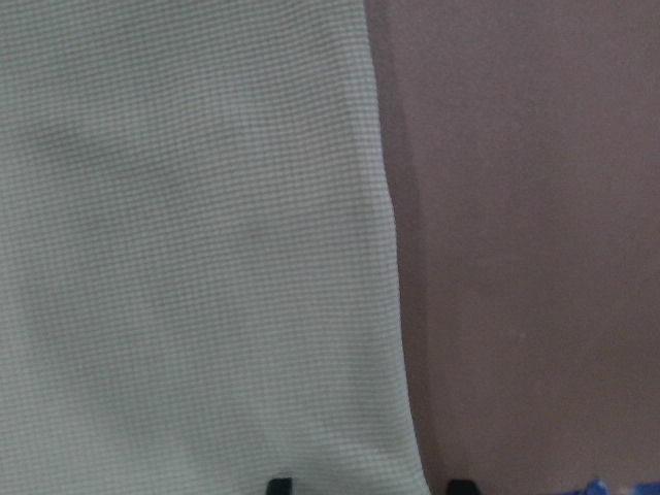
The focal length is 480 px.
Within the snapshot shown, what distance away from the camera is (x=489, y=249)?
144mm

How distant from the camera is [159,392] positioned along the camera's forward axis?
0.14 meters

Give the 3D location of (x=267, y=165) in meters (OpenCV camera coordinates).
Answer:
(-0.019, -0.024, 0.140)

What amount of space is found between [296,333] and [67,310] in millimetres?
70

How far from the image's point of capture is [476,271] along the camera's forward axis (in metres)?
0.14

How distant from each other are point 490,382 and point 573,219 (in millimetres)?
55

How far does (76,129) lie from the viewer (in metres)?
0.14

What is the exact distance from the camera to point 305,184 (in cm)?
14.0

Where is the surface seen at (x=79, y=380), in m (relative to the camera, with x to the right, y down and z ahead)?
(-0.077, 0.041, 0.146)

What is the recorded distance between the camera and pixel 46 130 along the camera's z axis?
14.1 cm

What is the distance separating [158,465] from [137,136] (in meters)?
0.10

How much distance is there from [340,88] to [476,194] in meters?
0.05

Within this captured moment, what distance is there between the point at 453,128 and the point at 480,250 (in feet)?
0.12

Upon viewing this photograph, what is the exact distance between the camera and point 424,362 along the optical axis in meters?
0.14

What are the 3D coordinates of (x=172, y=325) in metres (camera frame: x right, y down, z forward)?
(-0.048, 0.024, 0.144)

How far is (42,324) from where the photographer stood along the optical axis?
0.476 feet

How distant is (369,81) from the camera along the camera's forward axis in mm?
138

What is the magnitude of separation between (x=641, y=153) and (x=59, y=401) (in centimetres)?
19.1
